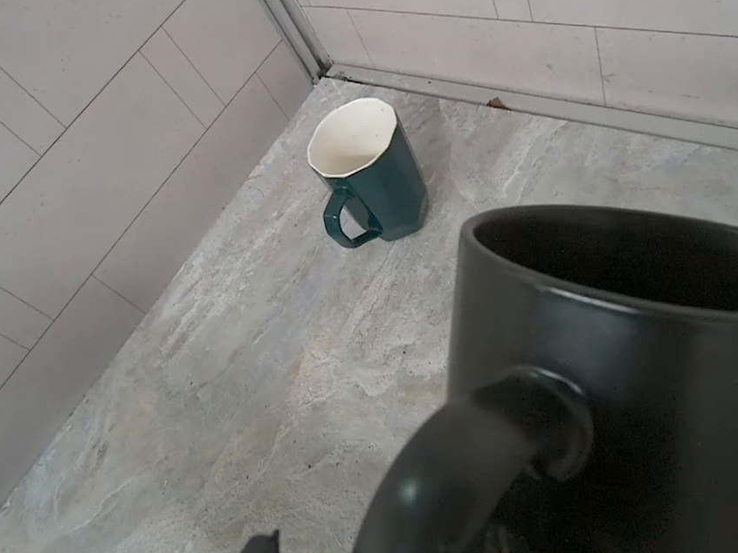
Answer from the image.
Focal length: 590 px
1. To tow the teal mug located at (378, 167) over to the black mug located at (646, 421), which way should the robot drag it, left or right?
right
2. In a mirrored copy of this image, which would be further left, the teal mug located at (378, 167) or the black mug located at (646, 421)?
the black mug
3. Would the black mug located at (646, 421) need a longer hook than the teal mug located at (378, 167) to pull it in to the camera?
no
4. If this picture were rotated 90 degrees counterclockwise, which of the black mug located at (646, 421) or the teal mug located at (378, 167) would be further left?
the teal mug
